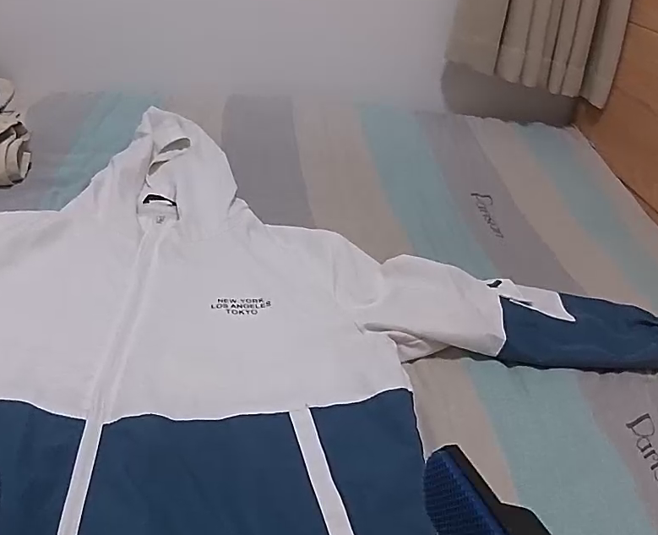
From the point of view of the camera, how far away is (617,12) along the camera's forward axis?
3.429 feet

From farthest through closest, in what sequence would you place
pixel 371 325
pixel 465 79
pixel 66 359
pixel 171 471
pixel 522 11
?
pixel 465 79
pixel 522 11
pixel 371 325
pixel 66 359
pixel 171 471

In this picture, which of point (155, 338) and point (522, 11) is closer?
point (155, 338)

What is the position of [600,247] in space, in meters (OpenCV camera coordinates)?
(0.515, -0.046, 0.883)

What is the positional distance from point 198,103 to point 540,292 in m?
0.79

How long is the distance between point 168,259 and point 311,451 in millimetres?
320

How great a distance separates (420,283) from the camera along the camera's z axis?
0.59 m

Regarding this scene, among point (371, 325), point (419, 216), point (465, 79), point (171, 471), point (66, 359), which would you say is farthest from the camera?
point (465, 79)

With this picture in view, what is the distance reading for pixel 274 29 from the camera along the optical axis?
1096 millimetres

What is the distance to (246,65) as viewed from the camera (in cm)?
112.9

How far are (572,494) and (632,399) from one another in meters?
0.19

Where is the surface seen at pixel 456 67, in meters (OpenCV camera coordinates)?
(0.335, -0.496, 1.212)

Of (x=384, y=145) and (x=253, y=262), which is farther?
(x=384, y=145)

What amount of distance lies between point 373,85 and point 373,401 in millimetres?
945

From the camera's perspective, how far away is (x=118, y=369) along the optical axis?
0.44 meters

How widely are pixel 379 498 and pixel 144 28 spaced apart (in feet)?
3.52

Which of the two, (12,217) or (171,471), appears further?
(12,217)

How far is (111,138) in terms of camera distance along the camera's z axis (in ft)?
2.97

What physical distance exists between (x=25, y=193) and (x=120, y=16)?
0.53 m

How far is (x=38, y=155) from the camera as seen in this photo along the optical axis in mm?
825

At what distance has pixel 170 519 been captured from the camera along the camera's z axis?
1.057 feet

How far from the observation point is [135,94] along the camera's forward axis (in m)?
1.08

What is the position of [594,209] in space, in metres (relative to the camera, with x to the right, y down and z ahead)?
(0.567, -0.129, 0.996)
